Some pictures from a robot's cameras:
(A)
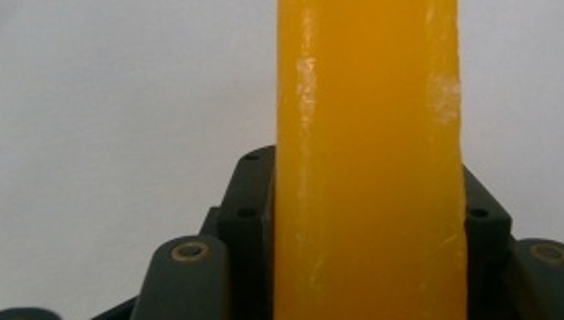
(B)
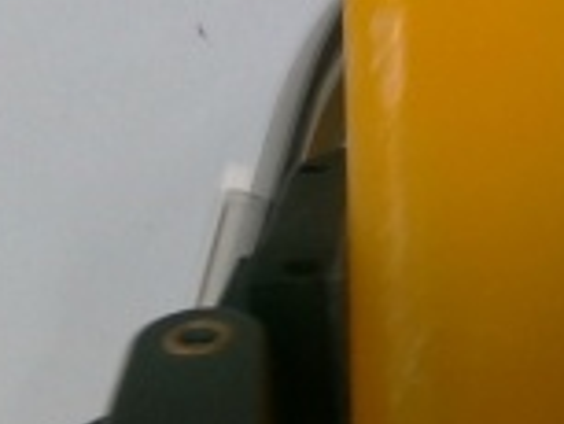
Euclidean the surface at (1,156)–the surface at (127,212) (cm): 3.4
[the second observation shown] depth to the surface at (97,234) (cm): 19.0
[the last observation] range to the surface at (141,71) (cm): 19.5
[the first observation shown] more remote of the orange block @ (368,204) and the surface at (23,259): surface at (23,259)
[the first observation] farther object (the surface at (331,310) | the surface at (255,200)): surface at (255,200)
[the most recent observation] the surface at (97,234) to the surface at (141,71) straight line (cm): 3.9
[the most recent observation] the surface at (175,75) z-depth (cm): 19.3
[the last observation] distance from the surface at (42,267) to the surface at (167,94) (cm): 4.8
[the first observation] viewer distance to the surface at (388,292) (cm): 5.8
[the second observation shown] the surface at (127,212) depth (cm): 18.9
